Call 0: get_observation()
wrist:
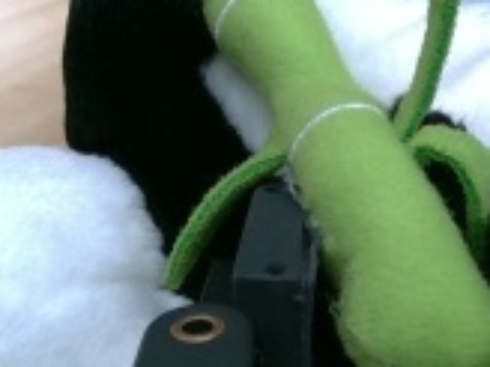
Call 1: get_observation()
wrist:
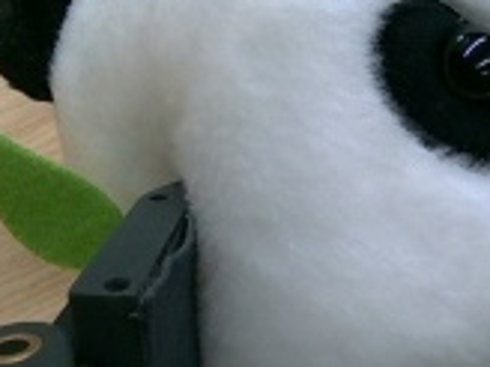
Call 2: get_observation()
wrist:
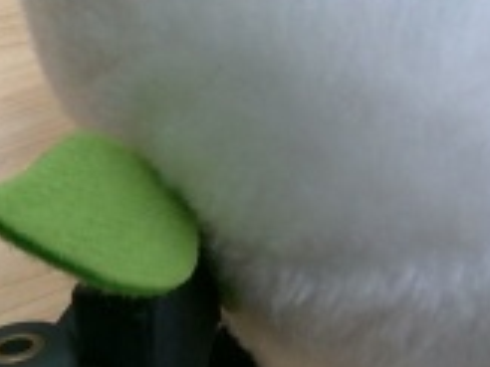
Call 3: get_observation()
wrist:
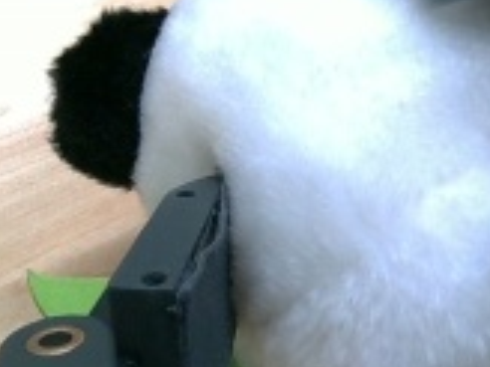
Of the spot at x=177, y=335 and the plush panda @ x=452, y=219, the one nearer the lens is the spot at x=177, y=335.
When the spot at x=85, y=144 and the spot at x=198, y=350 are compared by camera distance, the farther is the spot at x=85, y=144.
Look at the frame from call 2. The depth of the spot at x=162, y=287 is seven centimetres.
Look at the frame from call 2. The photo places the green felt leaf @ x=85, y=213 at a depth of seven centimetres.
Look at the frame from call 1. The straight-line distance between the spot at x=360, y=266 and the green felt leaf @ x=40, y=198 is six centimetres.
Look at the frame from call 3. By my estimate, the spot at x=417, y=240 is ten centimetres from the camera.
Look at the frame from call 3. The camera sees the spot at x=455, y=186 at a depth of ten centimetres.
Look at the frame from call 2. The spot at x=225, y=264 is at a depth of nine centimetres.
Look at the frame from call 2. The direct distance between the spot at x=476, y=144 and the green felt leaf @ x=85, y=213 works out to five centimetres.
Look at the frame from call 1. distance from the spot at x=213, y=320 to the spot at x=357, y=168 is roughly three centimetres
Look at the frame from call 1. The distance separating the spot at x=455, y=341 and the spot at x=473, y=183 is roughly two centimetres.
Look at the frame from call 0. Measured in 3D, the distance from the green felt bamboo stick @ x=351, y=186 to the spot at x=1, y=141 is twenty-one centimetres.
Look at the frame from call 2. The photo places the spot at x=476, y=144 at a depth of eight centimetres.
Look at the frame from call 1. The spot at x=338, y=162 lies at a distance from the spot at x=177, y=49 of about three centimetres.
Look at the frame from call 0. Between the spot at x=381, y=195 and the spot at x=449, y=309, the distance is two centimetres.
